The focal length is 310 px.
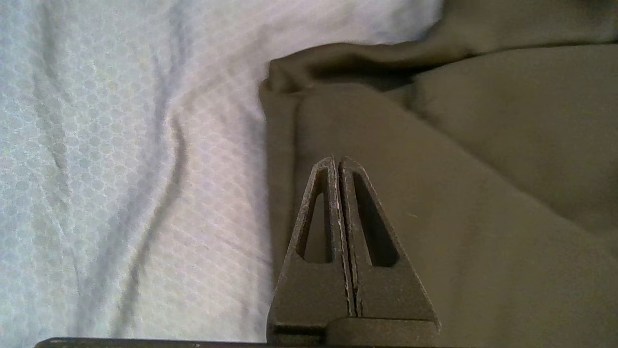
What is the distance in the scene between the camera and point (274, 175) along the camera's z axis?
188 mm

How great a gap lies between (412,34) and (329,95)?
8.6 cm

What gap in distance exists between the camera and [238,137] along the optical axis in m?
0.188

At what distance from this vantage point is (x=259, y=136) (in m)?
0.192

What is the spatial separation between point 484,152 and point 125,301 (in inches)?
9.76

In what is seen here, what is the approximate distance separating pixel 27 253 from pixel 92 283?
3.3cm

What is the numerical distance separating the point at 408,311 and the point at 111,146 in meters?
0.168

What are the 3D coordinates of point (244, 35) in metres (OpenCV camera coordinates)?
(-0.039, -0.086, 0.190)

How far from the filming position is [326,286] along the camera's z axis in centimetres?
7.8

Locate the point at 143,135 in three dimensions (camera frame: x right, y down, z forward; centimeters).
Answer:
(-9.0, -2.3, 17.1)

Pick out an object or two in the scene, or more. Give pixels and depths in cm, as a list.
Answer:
- hoodie [458,193]: 21.4 cm

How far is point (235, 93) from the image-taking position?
18.8 centimetres

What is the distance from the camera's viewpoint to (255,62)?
0.632ft

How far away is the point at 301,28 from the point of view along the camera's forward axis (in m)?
0.203

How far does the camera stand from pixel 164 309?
17.1cm
